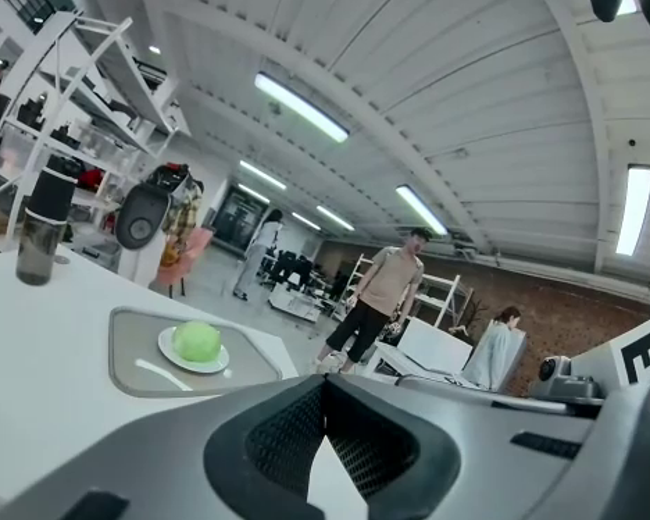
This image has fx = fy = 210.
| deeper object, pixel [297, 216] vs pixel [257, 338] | pixel [297, 216] |
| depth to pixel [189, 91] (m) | 2.71 |
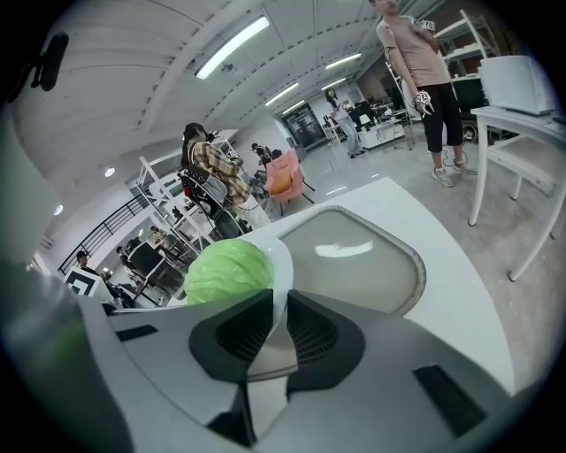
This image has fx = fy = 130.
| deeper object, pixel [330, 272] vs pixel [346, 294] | pixel [330, 272] |
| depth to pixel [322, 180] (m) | 2.56 |
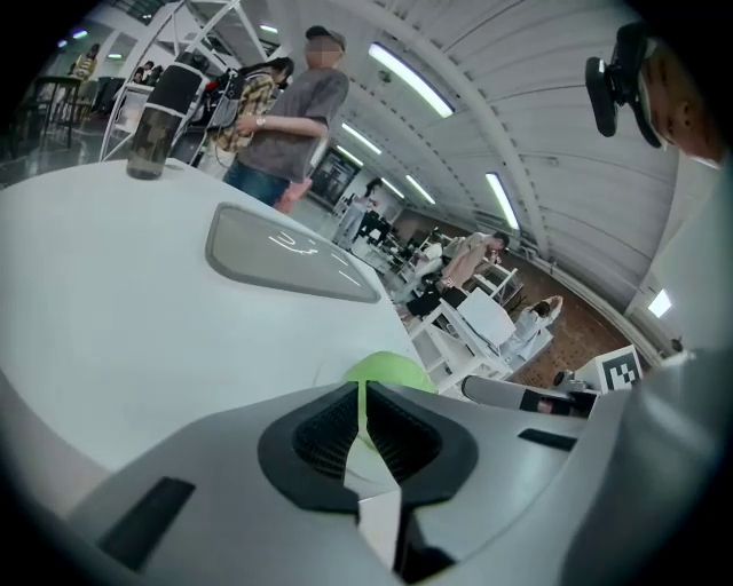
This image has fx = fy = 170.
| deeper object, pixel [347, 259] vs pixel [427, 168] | pixel [427, 168] |
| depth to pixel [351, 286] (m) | 0.37 |
